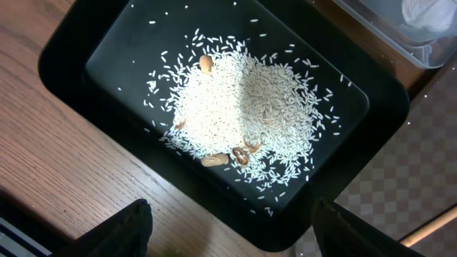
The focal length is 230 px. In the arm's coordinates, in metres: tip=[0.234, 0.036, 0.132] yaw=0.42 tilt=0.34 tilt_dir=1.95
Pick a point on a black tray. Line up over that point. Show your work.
Black tray: pixel (88, 66)
Where the gripper would land: (227, 147)
Gap right in the image ~ -0.138 m
Gap up in the image ~ 0.079 m
Image right, in the arm's axes = (cos(yaw), sin(yaw)) = (cos(0.42), sin(0.42)) = (0.913, 0.408)
Image up, in the arm's axes = (-sin(yaw), cos(yaw)) = (-0.408, 0.913)
Move = gap right * image right + gap up * image up = -0.138 * (0.913, 0.408) + 0.079 * (-0.408, 0.913) = (-0.158, 0.016) m
Target = tip + move = (0.234, 0.036) + (-0.158, 0.016) = (0.076, 0.052) m
Length of the move = sqrt((-0.158)**2 + 0.016**2) = 0.159 m
Lined up before moving (within 0.02 m)? 0.159 >= 0.02, so no
